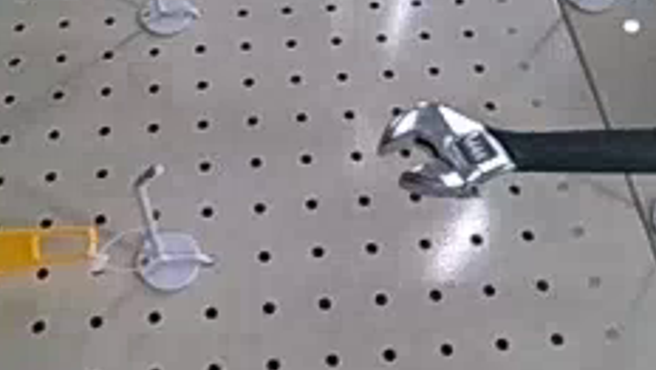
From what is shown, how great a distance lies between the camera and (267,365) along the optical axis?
294 mm

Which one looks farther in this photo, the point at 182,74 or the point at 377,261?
the point at 182,74

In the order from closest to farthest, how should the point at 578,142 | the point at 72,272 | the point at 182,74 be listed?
the point at 578,142 → the point at 72,272 → the point at 182,74

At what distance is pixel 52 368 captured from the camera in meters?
0.281

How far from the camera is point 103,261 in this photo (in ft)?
0.954

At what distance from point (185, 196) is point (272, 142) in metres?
0.060

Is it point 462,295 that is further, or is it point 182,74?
point 182,74

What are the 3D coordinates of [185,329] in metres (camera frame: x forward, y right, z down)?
(0.297, -0.072, 0.072)

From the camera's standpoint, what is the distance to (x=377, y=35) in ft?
1.326

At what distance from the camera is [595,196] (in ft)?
1.180

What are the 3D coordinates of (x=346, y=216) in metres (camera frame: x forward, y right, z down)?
(0.337, 0.009, 0.018)

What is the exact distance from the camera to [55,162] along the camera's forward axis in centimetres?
33.7

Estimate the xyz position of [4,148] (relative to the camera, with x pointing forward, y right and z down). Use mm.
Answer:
(339, -186, -21)

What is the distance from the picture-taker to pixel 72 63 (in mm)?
373

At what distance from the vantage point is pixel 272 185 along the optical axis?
343mm

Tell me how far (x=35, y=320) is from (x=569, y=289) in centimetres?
27.6

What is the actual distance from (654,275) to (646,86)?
0.130 m

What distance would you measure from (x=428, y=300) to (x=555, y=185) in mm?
107

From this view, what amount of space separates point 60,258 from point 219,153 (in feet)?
0.347

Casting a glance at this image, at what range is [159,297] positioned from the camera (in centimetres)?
30.3

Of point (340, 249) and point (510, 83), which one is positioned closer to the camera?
point (340, 249)

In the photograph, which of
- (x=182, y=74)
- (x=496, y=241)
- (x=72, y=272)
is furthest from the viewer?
(x=182, y=74)

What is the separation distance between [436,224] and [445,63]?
0.114m
